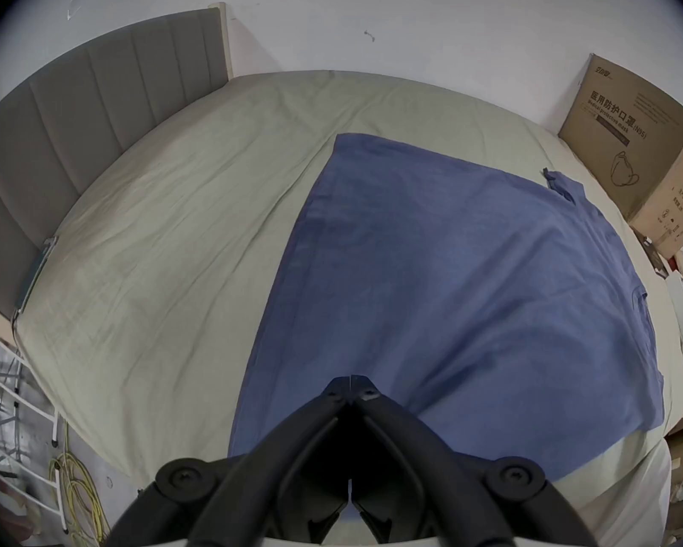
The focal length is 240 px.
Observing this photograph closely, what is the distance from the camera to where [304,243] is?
0.772ft

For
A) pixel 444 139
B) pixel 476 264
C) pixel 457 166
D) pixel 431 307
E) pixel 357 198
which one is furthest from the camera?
pixel 444 139

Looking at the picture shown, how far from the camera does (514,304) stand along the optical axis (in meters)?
0.204

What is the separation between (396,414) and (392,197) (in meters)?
0.253

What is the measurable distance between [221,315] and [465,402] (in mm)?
210

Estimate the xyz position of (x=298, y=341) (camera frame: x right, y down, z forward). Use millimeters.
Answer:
(-33, 53, 181)

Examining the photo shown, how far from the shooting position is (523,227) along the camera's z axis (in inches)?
10.74

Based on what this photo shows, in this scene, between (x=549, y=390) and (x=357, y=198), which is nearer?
(x=549, y=390)

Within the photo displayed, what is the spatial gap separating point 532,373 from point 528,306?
0.075 meters

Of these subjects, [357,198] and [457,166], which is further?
[457,166]

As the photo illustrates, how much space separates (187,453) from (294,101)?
2.158ft

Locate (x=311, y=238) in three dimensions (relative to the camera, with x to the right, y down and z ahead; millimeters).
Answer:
(-30, -35, 239)

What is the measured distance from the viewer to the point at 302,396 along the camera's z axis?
15.8cm

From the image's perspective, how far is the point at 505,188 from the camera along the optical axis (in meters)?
0.322

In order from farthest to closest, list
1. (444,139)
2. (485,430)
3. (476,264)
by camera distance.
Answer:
(444,139) → (476,264) → (485,430)

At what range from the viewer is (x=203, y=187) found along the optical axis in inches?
11.33

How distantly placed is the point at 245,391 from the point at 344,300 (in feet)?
0.353

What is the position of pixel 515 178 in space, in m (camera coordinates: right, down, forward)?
(0.304, -0.169, 0.334)

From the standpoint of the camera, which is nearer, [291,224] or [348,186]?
[291,224]

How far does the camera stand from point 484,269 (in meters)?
0.228

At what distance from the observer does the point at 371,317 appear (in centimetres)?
19.3

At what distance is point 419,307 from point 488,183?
0.875ft

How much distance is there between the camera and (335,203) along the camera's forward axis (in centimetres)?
27.0
